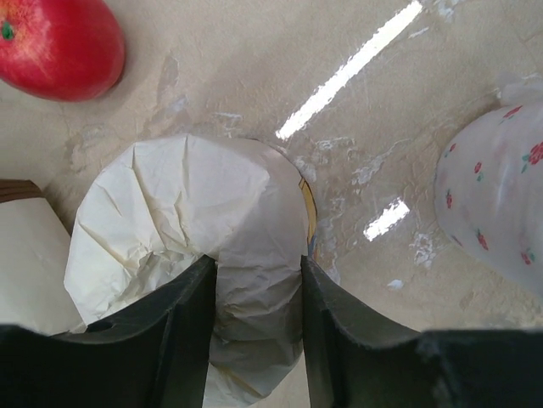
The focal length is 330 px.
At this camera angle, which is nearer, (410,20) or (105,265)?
(105,265)

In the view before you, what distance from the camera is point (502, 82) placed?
8.10 inches

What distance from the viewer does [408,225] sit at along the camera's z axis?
0.748 feet

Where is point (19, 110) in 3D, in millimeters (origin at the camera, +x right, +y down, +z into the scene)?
(-203, -75, 258)

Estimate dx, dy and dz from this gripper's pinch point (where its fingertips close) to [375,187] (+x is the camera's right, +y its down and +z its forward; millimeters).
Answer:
(76, -38, 79)

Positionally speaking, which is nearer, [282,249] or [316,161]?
[282,249]

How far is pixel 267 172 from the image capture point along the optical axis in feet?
0.406

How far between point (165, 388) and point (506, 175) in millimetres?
144

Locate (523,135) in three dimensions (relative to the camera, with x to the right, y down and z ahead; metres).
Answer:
(0.100, -0.029, 0.133)

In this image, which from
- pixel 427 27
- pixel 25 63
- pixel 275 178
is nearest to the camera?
pixel 275 178

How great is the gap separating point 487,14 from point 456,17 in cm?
1.8

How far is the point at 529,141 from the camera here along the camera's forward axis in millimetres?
127

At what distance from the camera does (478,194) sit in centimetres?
15.7

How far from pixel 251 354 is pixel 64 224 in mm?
221

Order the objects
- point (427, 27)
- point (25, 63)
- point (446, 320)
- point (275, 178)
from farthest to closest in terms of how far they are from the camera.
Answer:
point (446, 320) → point (427, 27) → point (25, 63) → point (275, 178)

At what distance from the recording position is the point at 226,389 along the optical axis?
0.128 m

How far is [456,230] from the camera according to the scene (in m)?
0.195

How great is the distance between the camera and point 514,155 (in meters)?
0.133

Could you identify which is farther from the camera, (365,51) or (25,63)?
(365,51)

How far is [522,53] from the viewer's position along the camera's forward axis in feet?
0.662

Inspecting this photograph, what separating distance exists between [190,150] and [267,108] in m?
0.113

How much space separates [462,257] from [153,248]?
0.662 feet

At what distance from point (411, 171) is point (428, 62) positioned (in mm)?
70

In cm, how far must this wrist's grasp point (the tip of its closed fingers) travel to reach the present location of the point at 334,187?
10.3

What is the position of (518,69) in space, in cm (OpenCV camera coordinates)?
(15.0, -8.5, 20.3)

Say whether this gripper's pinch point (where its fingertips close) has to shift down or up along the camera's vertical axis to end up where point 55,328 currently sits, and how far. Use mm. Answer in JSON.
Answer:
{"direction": "down", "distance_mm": 48}

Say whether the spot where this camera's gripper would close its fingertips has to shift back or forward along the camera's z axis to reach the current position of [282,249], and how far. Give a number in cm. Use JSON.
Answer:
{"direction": "back", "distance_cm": 2.2}
